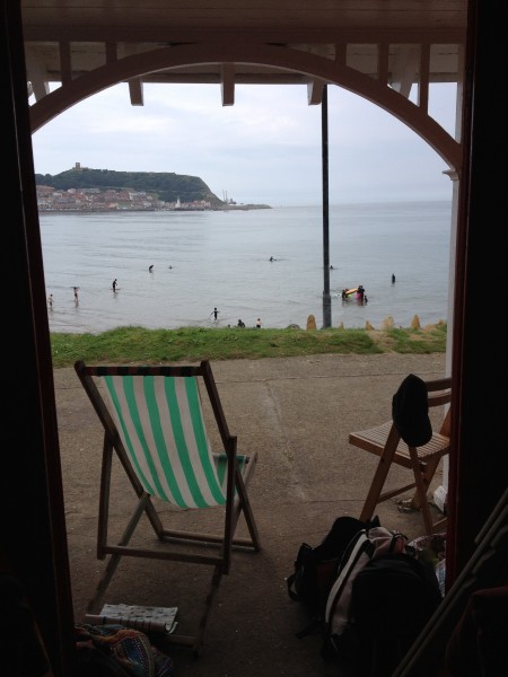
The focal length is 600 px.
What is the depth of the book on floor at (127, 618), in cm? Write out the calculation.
Endpoints: (85, 615), (177, 621)
Real size ~ 37.6 cm
Size in the image = sqrt((177 - 85)**2 + (621 - 615)**2) = 92 px
Depth = focal length * real size / size in the image = 600 * 37.6 / 92 = 245.2 cm
